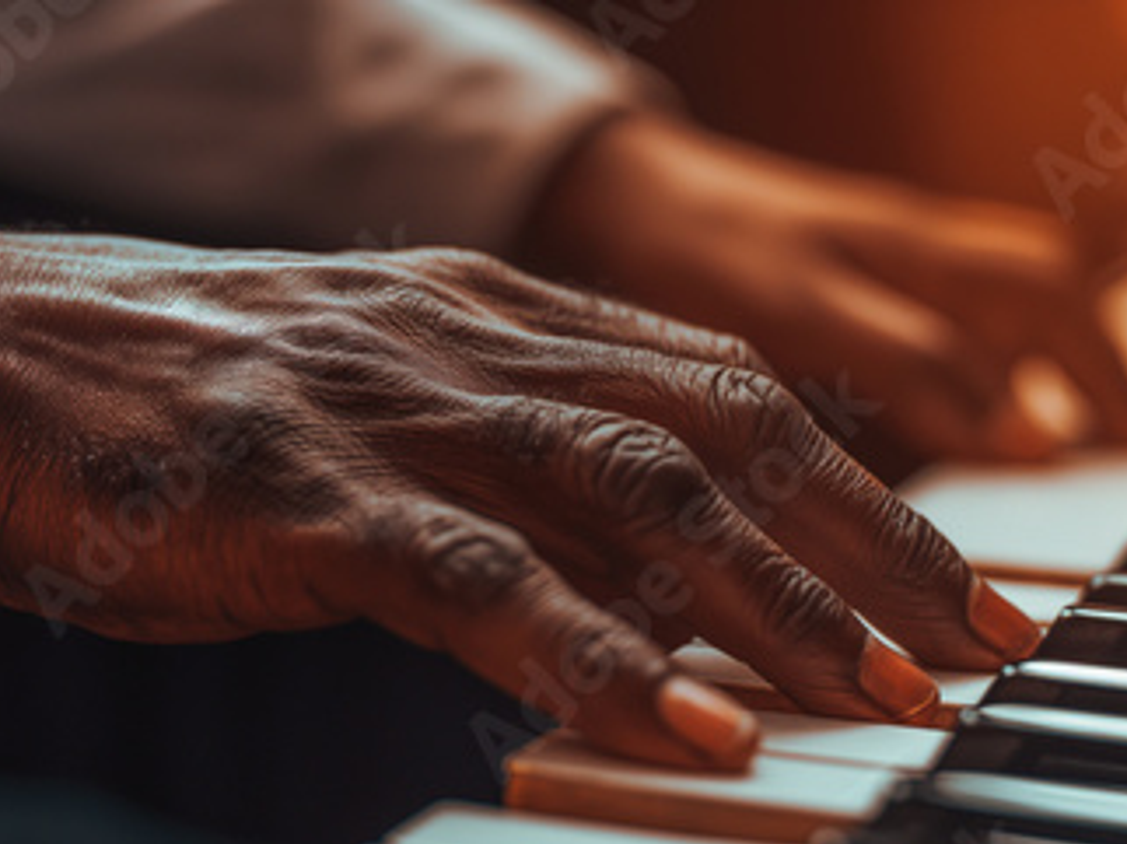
At what distance from the camera does the white key at 698,796 appear (millimeters)? Return JSON. -> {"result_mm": 368}
